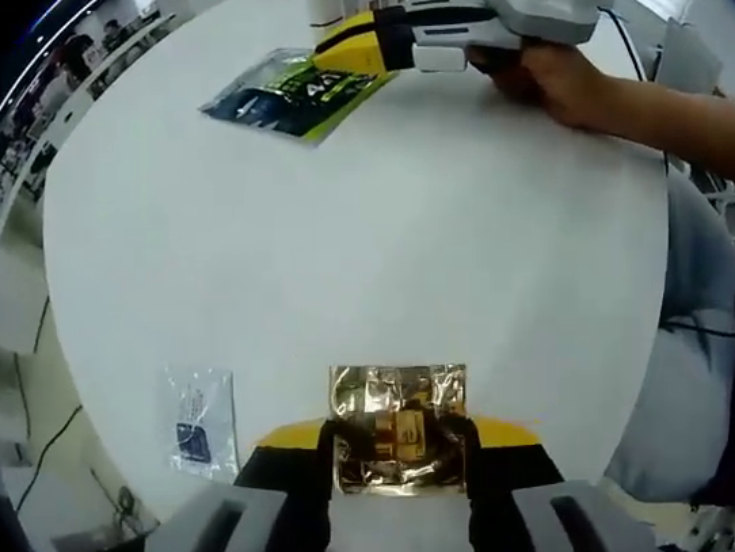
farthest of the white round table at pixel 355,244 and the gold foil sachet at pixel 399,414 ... the white round table
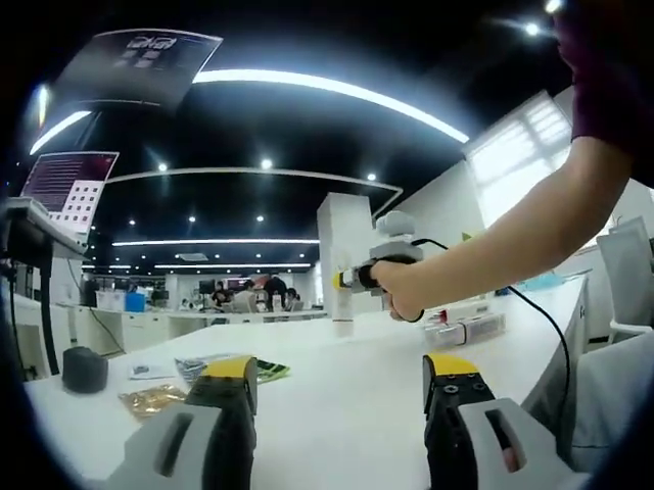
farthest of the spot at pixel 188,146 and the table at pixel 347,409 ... the spot at pixel 188,146
